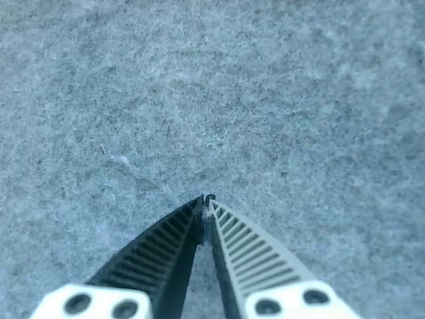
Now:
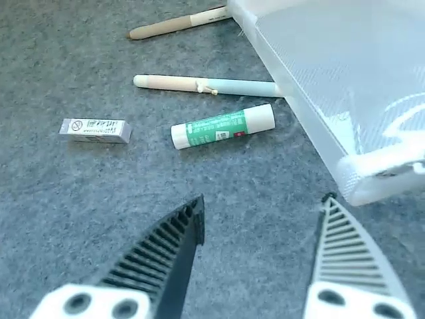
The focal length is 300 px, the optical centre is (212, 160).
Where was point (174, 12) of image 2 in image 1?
out of view
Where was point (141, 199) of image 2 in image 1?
[192, 60]
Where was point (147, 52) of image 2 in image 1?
out of view
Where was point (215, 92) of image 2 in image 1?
out of view
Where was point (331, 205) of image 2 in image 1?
on the gripper
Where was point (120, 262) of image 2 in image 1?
on the gripper
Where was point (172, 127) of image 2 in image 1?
out of view
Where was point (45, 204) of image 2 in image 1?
[43, 50]
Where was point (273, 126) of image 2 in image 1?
out of view
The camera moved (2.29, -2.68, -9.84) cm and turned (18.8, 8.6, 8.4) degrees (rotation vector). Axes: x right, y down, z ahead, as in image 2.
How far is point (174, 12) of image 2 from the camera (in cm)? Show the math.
Same point in image 1: out of view, so can't triangulate
Depth by eye ~ 29.5 cm
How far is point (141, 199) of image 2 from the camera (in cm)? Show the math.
Same point in image 1: (192, 60)
Lens distortion: small
Corrected for the turn = (192, 60) rotated by (-18.8, -8.6, -8.4) degrees = (141, 168)
Shift in y = 168 - 199 = -31 px
Pixels from centre = 168 - 160 = 8 px
Depth = (focal length * move down - pixels from centre * move ahead) / shift = (300 * (-2.68) - 8 * (-9.84)) / (-31) = (-804 - (-78.72)) / (-31) = -725.28 / (-31) = 23.4 cm
